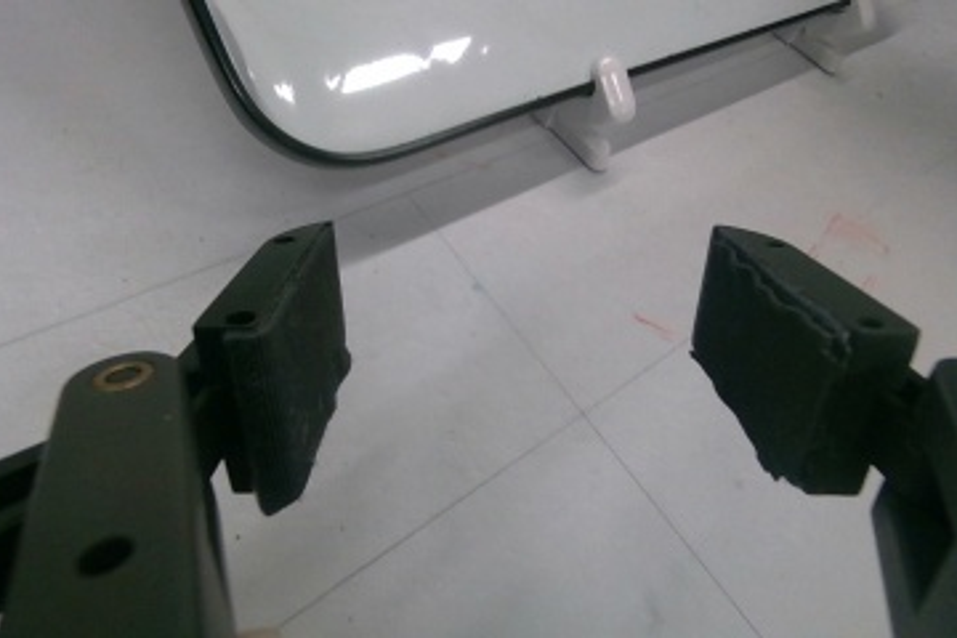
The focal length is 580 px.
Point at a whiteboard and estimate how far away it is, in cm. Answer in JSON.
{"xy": [362, 75], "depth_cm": 15.1}
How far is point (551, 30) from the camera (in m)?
0.181
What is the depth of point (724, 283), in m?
0.103
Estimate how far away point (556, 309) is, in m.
0.179
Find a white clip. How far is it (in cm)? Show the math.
Location: (583, 120)
Edges: (566, 145), (628, 83)
Size in pixels = √((628 - 566)² + (145 - 83)²) = 88 px
Physical size ≈ 3.2 cm
Distance = focal length · physical size / size in pixels = 580 · 3.2 / 88 = 21.1 cm
